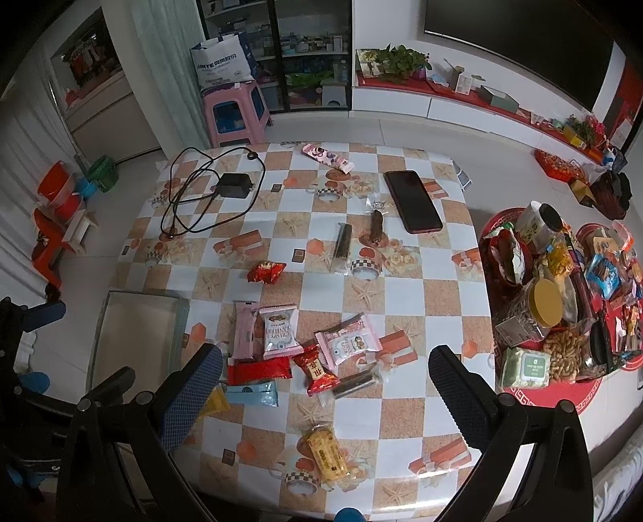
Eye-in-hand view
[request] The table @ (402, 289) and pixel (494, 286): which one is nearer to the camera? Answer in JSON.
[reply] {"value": "table @ (402, 289)"}
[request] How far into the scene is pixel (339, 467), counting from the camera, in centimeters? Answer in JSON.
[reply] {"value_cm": 26.1}
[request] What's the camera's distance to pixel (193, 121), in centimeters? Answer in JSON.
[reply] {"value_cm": 116.4}
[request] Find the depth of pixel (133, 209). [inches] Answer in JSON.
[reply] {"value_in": 51.6}
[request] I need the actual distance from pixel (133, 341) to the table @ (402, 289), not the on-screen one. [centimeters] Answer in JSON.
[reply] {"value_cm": 50.0}
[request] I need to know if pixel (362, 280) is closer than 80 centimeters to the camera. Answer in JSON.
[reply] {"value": true}
